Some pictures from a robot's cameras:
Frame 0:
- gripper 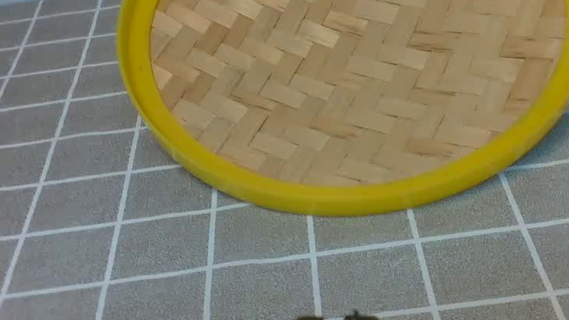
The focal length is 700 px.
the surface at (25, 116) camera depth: 16.9 inches.
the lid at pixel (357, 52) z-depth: 15.2 inches.
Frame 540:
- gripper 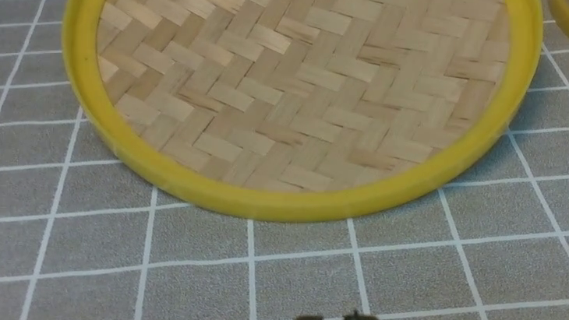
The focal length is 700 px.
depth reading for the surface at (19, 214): 13.4 inches.
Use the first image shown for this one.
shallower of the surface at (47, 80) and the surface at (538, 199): The surface at (538, 199).
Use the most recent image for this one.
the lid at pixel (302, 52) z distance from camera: 15.6 inches.
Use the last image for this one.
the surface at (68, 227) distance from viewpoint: 13.1 inches.
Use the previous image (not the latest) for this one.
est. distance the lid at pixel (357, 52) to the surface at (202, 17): 3.4 inches.
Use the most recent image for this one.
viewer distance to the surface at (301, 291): 11.8 inches.
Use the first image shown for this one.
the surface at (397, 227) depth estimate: 12.6 inches.
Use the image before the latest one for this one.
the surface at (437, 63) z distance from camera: 14.8 inches.
